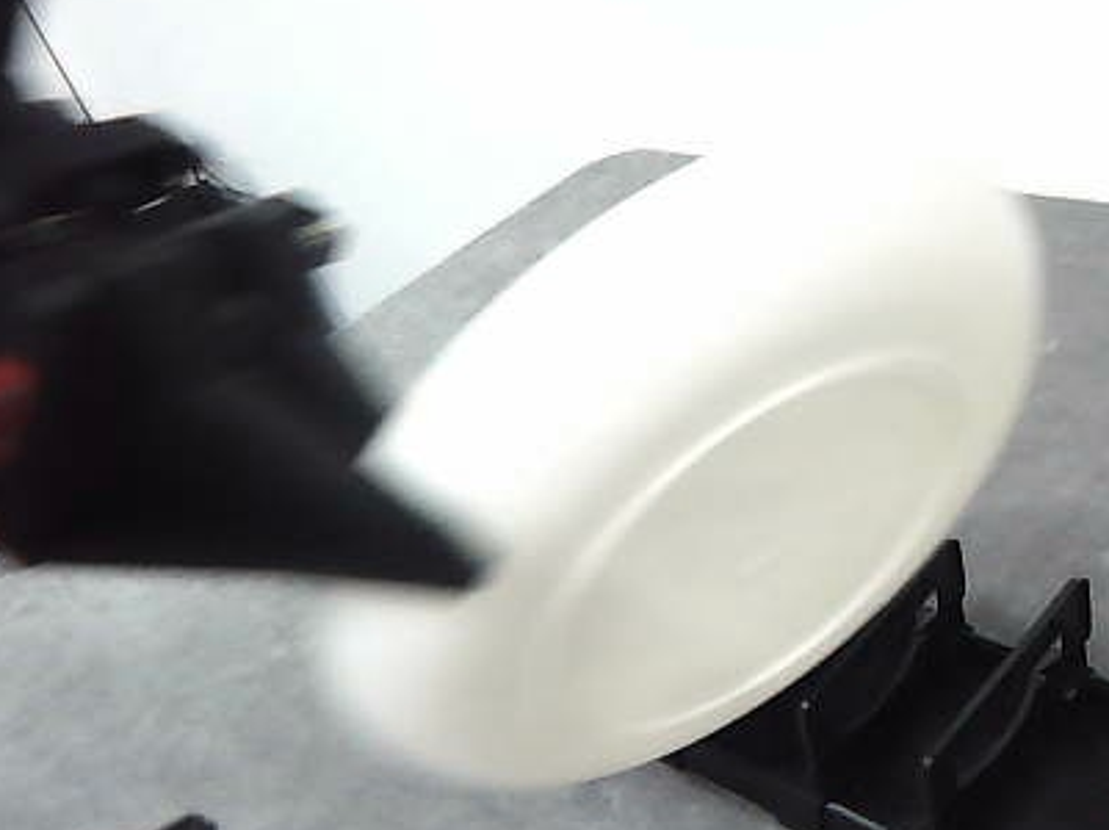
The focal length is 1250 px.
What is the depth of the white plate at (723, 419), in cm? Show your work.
True size ~ 18.2 cm
Edge pixels: (368, 732), (990, 191)
Apparent size = sqrt((990 - 368)**2 + (732 - 191)**2) = 824 px
Depth = focal length * true size / apparent size = 1250 * 18.2 / 824 = 27.6 cm
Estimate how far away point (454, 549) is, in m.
0.238
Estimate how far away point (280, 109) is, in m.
1.590
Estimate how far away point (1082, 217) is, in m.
0.813
